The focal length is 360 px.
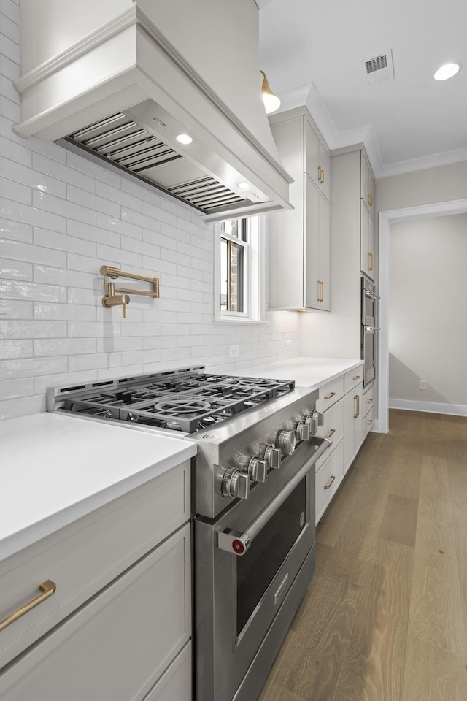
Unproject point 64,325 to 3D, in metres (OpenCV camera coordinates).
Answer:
(-0.60, -0.09, 1.27)

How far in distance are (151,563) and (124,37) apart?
1.23 m

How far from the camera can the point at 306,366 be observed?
2713mm

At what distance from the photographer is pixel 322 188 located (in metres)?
3.19

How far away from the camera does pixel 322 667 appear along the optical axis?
131 centimetres

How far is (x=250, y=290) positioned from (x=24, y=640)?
241 cm

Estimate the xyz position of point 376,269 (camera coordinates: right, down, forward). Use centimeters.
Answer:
(165, -94, 414)

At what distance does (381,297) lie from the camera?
4.18m

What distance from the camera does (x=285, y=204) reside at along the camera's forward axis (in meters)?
1.78

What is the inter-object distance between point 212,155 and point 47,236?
639mm

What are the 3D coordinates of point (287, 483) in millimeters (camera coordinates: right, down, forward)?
(195, 485, 1306)

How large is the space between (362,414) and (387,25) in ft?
9.13

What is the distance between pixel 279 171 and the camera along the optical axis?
5.47ft

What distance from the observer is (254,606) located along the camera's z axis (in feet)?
3.68

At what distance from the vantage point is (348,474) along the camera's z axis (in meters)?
3.00

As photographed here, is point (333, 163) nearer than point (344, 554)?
No

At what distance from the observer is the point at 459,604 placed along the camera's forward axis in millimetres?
1604

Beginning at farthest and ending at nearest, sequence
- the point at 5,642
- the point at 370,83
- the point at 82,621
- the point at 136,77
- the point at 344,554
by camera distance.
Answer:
the point at 370,83 > the point at 344,554 > the point at 136,77 > the point at 82,621 > the point at 5,642

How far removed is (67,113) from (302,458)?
1.42 metres

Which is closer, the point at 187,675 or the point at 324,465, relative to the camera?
the point at 187,675

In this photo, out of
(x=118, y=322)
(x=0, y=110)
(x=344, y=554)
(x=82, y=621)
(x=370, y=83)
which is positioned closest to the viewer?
(x=82, y=621)

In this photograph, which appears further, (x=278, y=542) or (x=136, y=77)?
(x=278, y=542)

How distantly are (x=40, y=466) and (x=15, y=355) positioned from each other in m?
0.54
